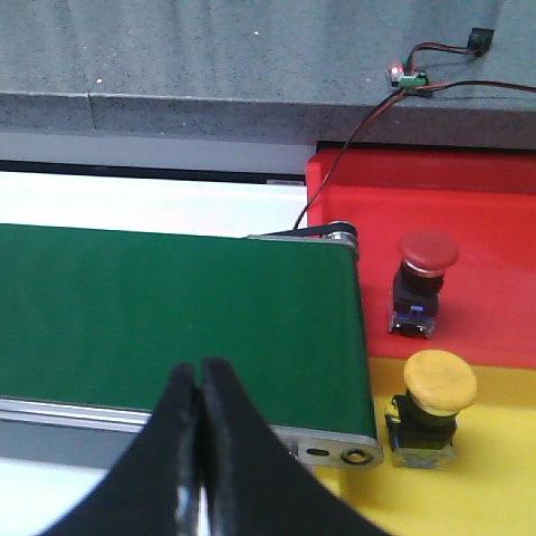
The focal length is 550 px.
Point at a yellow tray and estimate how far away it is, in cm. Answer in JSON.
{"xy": [497, 490], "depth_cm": 32.9}
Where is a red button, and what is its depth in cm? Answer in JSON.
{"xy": [428, 250], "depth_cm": 37.3}
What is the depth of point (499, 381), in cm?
36.1
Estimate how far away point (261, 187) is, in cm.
56.8
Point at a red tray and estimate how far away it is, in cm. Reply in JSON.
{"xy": [493, 200], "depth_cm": 53.1}
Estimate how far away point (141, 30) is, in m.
0.641
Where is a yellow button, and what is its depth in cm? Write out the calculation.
Position in the image: (440, 380)
Opposite edges: (425, 349), (456, 411)
Apparent size = √((456 - 425)² + (411 - 349)²) = 69 px
Physical size ≈ 3.6 cm
Depth = focal length × physical size / apparent size = 550 × 3.6 / 69 = 28.7 cm
